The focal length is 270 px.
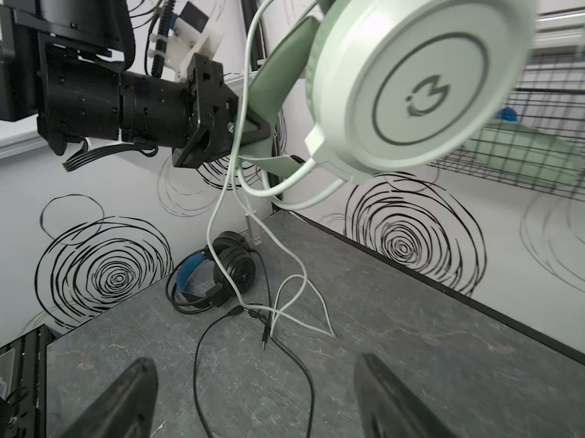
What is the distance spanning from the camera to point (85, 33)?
0.161 metres

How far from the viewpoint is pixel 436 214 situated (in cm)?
59.2

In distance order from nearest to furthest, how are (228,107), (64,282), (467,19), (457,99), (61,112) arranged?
(467,19) → (457,99) → (61,112) → (228,107) → (64,282)

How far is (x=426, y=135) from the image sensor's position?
0.497 feet

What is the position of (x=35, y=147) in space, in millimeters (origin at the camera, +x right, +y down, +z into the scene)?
(-495, -129, 441)

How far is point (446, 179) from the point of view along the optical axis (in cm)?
55.2

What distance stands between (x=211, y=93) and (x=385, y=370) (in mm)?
218

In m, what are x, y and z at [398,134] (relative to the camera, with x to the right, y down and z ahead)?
(0.053, -0.041, 0.147)

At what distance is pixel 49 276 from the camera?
0.541m

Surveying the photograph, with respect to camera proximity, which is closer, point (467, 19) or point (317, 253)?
point (467, 19)

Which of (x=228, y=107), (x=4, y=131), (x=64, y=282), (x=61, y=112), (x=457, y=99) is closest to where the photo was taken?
(x=457, y=99)

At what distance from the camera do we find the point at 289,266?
675mm

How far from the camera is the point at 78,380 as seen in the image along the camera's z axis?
455mm

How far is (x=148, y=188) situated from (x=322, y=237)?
1.595 ft

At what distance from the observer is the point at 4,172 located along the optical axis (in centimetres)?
43.8

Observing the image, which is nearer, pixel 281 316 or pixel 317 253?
pixel 281 316

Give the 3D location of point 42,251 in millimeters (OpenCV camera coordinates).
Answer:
(-559, 68, 517)

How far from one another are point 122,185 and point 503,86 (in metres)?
0.688

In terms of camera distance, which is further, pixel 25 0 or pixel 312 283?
pixel 312 283

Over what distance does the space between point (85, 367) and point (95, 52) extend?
1.853 ft

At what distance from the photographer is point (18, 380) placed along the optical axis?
45.3 cm

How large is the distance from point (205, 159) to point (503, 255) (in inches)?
21.34

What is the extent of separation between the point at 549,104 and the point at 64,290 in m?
0.944
